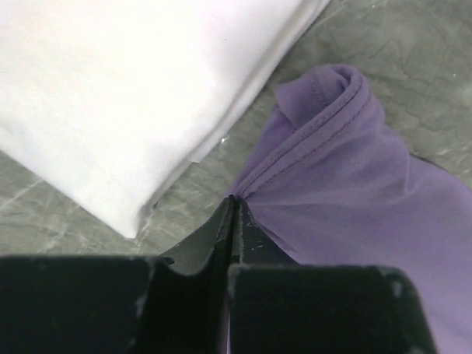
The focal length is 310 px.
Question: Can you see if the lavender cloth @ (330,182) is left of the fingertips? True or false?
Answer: False.

